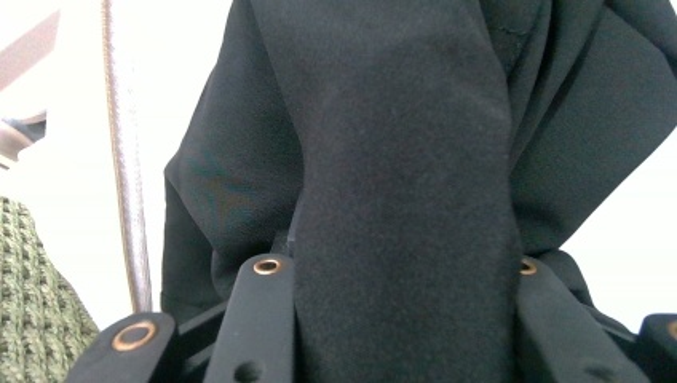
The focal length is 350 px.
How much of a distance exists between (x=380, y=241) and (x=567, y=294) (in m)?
0.04

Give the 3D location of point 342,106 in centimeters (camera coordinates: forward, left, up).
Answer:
(6.8, -0.1, 1.7)

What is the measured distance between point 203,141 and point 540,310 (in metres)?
0.10

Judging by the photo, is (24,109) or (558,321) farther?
(24,109)

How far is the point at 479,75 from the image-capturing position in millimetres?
67

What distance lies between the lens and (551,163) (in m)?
0.10

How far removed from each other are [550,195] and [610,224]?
0.10 meters

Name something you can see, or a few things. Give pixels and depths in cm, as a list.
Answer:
- black garment (399, 198): 6.2 cm

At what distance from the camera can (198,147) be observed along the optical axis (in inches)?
4.30

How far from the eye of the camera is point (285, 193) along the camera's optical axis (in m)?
0.11

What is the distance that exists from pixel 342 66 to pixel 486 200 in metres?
0.04

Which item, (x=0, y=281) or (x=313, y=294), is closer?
(x=313, y=294)

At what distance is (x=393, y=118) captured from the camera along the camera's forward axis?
64 millimetres

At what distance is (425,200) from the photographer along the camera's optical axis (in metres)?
0.06

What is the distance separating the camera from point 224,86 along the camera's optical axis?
0.335 feet

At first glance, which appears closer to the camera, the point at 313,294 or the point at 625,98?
the point at 313,294

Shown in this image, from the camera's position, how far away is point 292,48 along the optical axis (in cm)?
8.3

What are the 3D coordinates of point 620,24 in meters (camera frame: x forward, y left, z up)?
(0.094, -0.077, 0.046)
